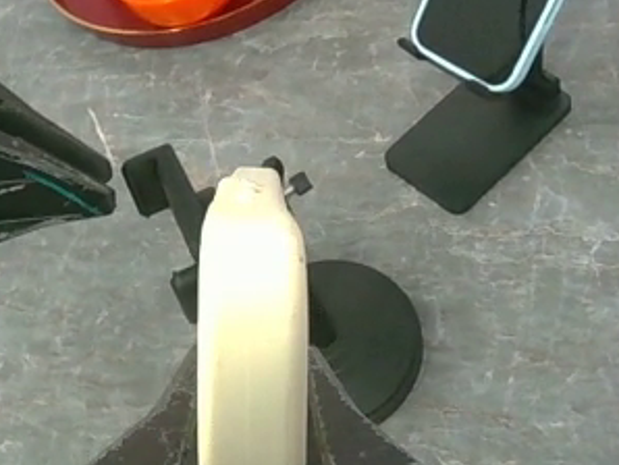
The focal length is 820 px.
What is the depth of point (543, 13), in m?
0.424
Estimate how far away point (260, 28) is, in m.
0.651
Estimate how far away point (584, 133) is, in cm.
52.4
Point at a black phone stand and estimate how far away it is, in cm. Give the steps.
Pixel: (468, 142)
Edge pixels: (417, 189), (543, 68)
Apparent size = sqrt((543 - 417)^2 + (189 - 68)^2) = 175 px
Actual size: about 11.3 cm
Distance from the camera = focal length * actual size / apparent size = 820 * 11.3 / 175 = 52.9 cm
